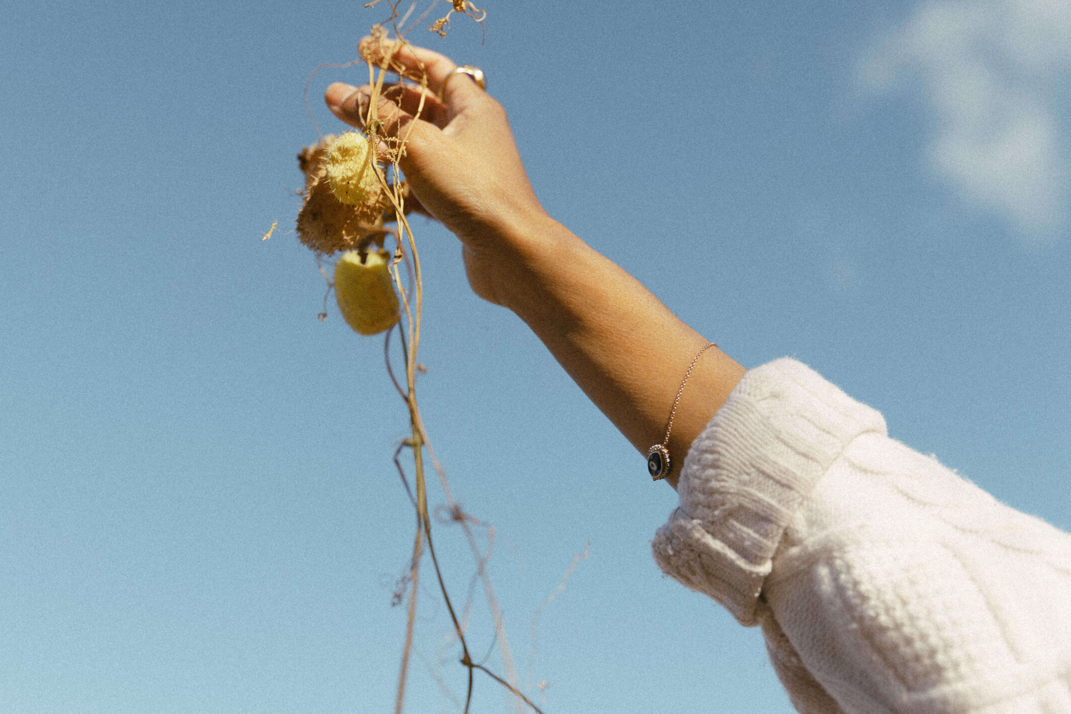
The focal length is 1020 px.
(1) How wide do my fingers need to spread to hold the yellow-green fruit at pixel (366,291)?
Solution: 3.2 cm or so.
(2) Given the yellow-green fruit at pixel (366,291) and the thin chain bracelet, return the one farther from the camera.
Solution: The yellow-green fruit sits farther back.
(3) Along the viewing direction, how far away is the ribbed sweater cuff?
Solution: Close to 40.9 cm.
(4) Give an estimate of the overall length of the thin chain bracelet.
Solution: Best guess, 6.6 cm.
